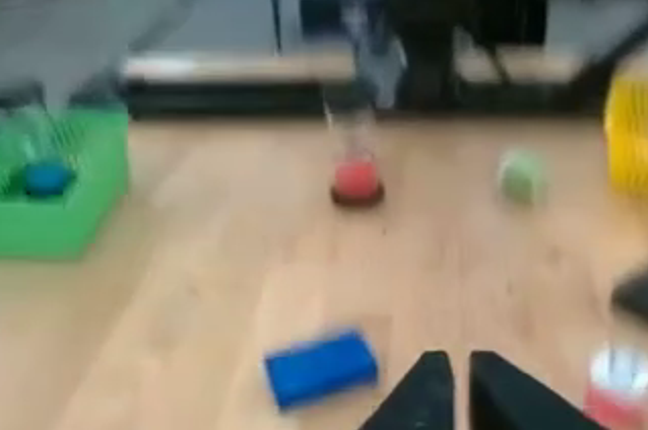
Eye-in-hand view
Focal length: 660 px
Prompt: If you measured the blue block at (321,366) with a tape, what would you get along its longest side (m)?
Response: around 0.061 metres

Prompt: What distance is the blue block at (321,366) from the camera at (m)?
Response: around 0.387 metres

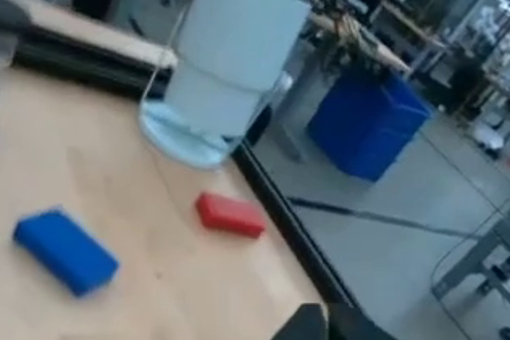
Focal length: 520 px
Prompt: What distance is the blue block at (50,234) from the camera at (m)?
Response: around 0.338 metres

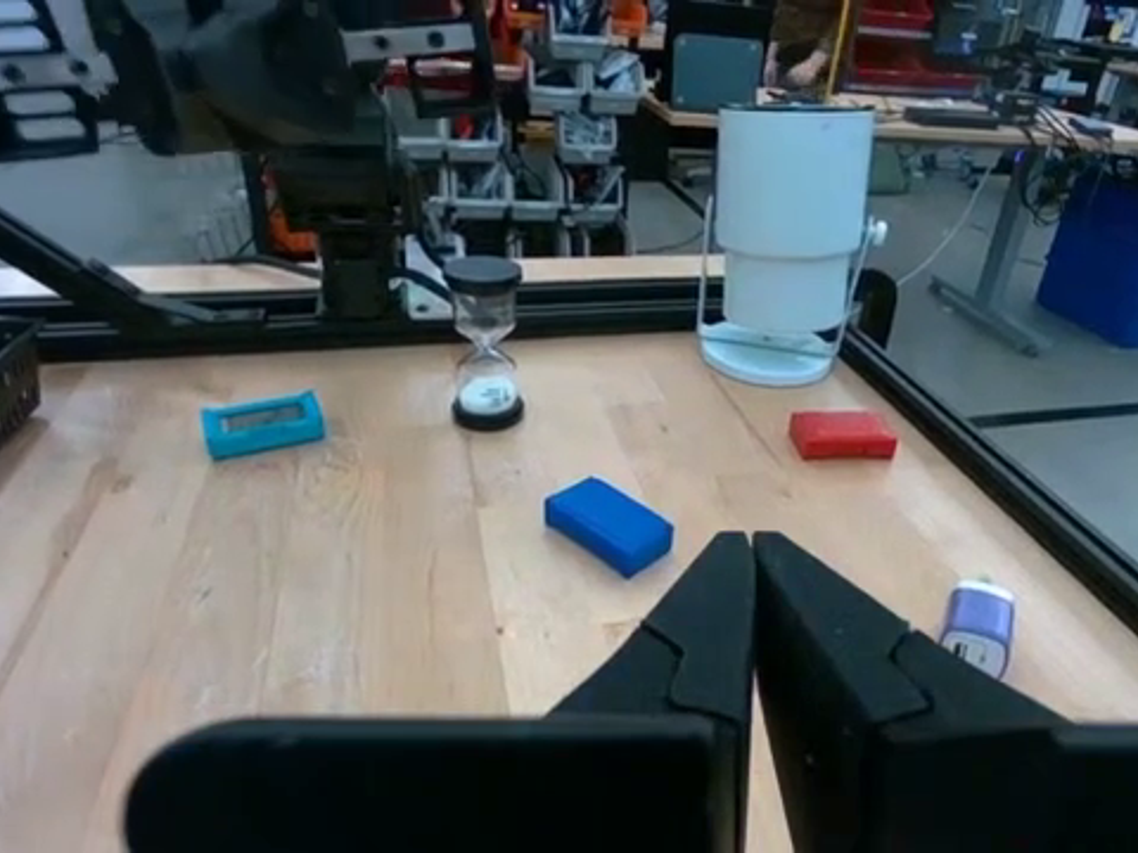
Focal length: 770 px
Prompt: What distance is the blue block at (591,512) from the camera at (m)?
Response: around 0.398 metres

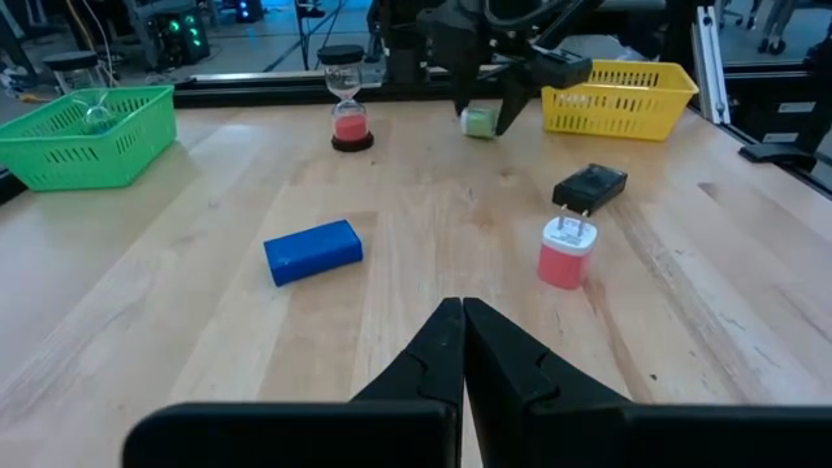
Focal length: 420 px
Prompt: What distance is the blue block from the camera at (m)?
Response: around 0.286 metres

